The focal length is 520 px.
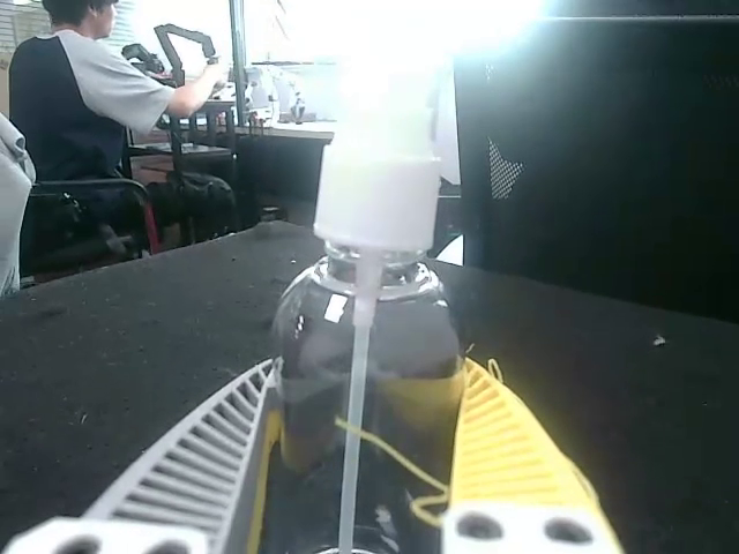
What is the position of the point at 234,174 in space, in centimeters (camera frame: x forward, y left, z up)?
(213.8, 49.5, 38.7)

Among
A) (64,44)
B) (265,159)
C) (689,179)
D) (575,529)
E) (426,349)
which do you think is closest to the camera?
(575,529)

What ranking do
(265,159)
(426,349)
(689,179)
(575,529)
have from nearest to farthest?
(575,529), (426,349), (689,179), (265,159)

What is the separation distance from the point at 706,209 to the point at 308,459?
20.82 inches

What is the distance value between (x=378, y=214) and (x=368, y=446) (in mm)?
45

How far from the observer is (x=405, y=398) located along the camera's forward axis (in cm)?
10.3

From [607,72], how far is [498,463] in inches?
20.58

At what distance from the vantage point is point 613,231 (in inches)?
21.71

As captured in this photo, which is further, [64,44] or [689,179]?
[64,44]

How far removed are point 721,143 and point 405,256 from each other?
1.668ft

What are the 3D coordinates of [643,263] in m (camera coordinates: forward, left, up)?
(0.544, -0.296, 0.006)

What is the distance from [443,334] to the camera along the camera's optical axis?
0.352ft

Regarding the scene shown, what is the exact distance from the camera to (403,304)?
4.09 inches

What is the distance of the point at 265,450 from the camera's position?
0.342 feet

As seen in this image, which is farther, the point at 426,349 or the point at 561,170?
the point at 561,170

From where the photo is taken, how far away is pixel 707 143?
48.5cm

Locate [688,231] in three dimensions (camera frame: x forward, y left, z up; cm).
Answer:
(51.3, -32.3, 3.7)

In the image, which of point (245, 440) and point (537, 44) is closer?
point (245, 440)

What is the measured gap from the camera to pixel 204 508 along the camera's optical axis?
0.273 feet

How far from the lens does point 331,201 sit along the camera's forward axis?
0.100 meters

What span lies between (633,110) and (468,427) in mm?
509

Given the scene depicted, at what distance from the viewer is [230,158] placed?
6.899 ft

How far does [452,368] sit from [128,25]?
11.436 feet
